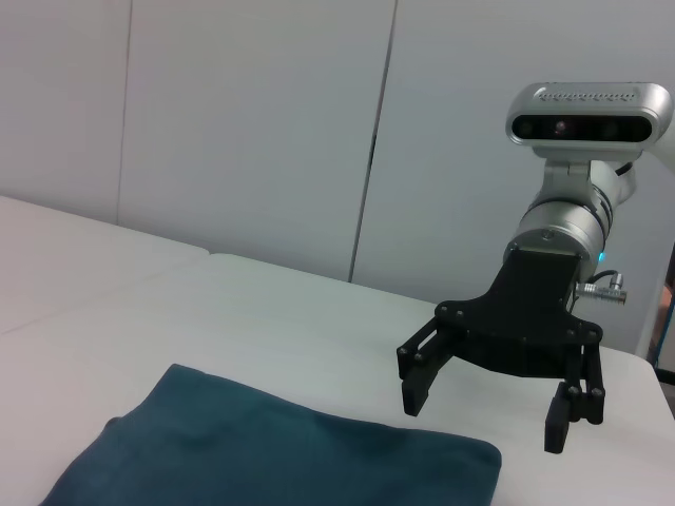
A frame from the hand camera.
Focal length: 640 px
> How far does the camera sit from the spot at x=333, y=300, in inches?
About 31.3 inches.
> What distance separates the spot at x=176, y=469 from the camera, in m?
About 0.355 meters.
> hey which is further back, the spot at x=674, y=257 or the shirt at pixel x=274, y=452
The spot at x=674, y=257.
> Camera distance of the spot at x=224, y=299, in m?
About 0.739 meters.
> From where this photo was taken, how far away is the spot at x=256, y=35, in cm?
About 85.5 centimeters.
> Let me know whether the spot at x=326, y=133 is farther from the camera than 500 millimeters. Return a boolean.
True
